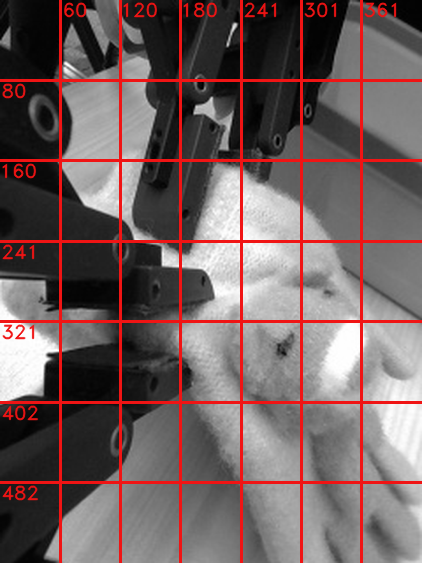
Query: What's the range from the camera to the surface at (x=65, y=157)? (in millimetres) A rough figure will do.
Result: The distance from the camera to the surface at (x=65, y=157) is 243 mm.
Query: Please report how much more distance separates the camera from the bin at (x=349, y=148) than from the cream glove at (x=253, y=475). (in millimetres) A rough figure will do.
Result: The depth gap between the cream glove at (x=253, y=475) and the farther bin at (x=349, y=148) is 102 mm.
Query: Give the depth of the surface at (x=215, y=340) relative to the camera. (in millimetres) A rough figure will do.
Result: In camera coordinates, the surface at (x=215, y=340) has a depth of 91 mm.
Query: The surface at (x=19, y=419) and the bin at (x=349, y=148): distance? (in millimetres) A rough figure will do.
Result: The straight-line distance between the surface at (x=19, y=419) and the bin at (x=349, y=148) is 187 mm.
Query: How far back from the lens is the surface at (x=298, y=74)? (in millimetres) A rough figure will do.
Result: The picture puts the surface at (x=298, y=74) at a depth of 144 mm.
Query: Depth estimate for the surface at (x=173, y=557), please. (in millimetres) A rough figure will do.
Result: Relative to the camera, the surface at (x=173, y=557) sits at a depth of 143 mm.
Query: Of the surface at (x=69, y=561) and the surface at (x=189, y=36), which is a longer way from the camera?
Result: Of the surface at (x=69, y=561) and the surface at (x=189, y=36), the more remote from the camera is the surface at (x=69, y=561).
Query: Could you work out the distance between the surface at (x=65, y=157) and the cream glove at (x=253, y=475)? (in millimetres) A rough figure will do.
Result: The segment joining the surface at (x=65, y=157) and the cream glove at (x=253, y=475) has a length of 222 mm.
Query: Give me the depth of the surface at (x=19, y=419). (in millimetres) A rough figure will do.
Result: In this image, the depth of the surface at (x=19, y=419) is roughly 64 mm.
